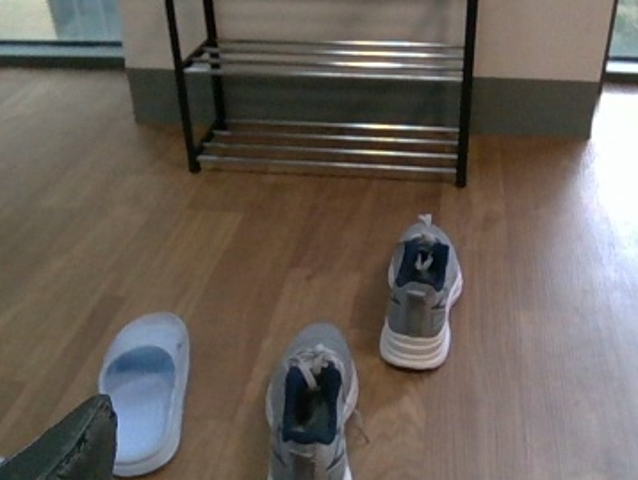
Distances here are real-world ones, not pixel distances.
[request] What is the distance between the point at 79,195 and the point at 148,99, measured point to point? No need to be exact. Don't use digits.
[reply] Thirty-six centimetres.
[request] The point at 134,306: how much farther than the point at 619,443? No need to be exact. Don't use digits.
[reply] Twenty-five centimetres.
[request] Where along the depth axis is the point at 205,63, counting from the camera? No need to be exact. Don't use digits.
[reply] One hundred forty-five centimetres.
